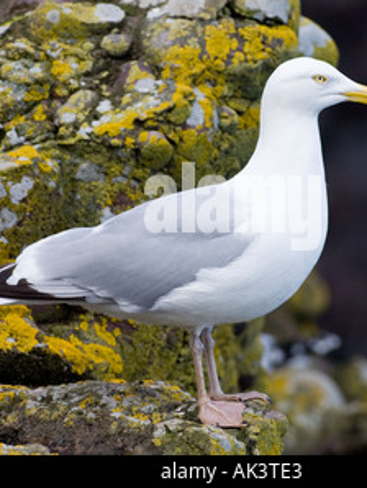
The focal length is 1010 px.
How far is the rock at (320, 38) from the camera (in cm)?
588.7
